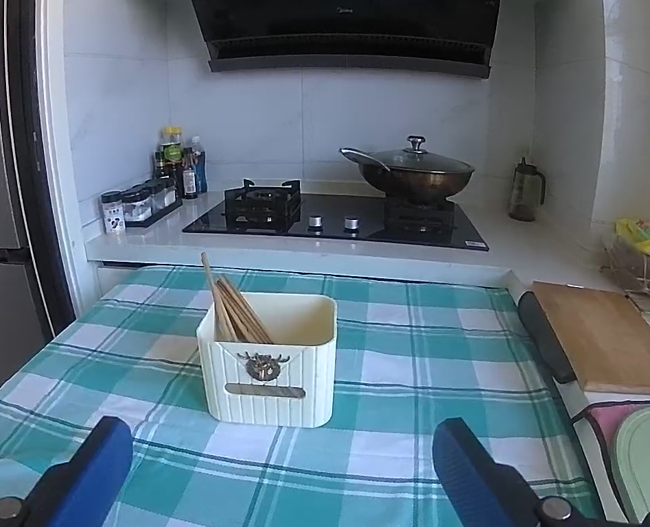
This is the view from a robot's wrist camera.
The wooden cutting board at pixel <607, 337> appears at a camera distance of 554 millimetres.
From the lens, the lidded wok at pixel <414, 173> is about 986 millimetres away.
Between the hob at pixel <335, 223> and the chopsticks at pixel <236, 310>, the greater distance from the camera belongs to the hob.
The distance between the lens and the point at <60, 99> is 804 millimetres.
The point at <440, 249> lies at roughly 944 millimetres from the camera.
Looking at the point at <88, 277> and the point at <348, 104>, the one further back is the point at <348, 104>.
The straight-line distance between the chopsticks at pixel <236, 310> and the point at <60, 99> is 728 millimetres.
